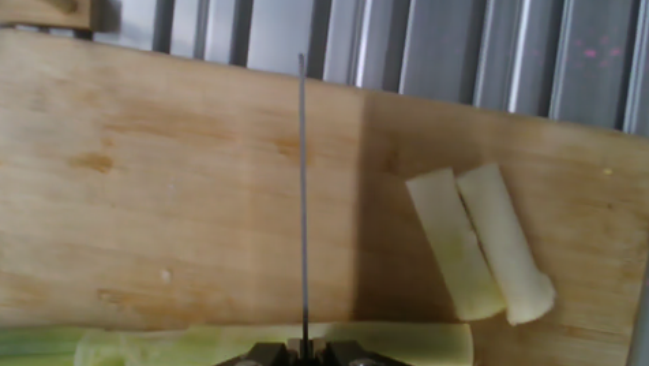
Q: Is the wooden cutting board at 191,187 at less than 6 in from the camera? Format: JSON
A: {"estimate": false}
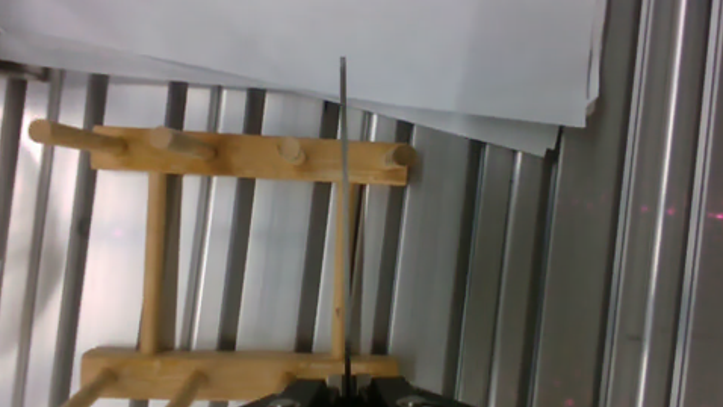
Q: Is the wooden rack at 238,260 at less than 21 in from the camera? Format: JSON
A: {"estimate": true}
